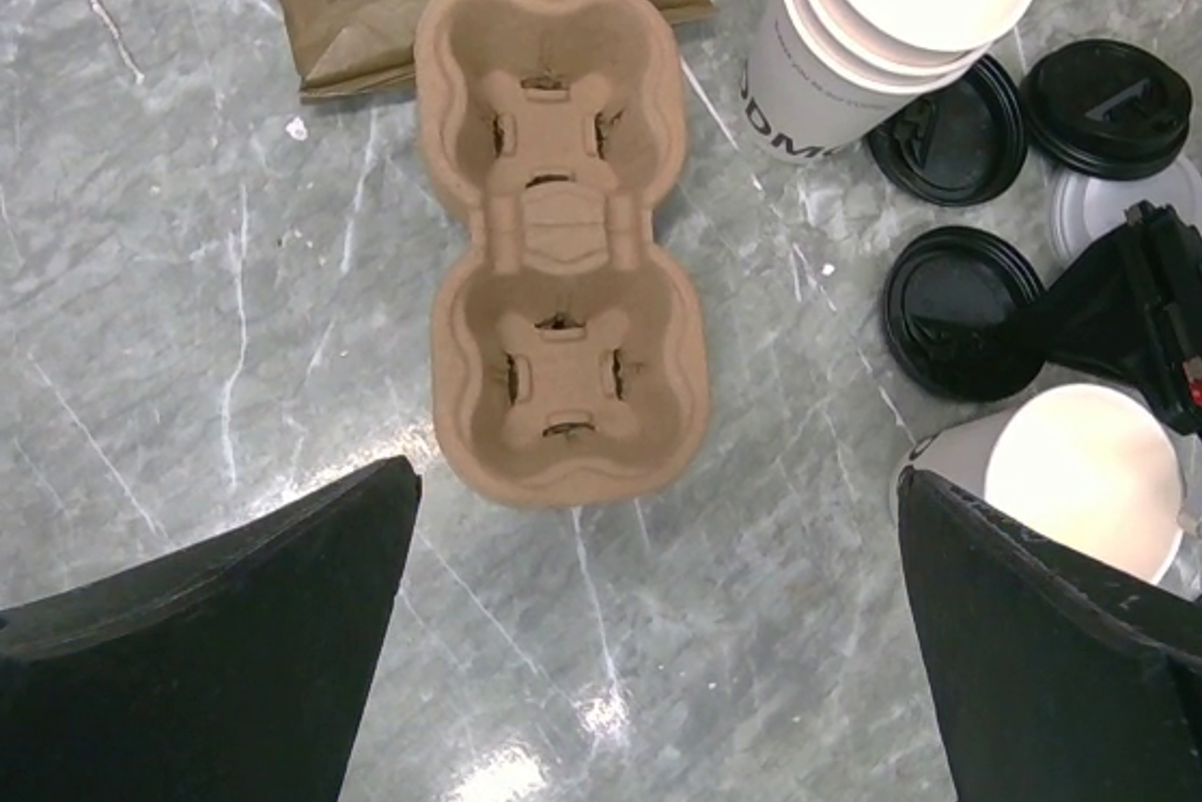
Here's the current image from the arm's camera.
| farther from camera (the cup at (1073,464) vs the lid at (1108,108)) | the lid |
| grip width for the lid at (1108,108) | 8.5 centimetres |
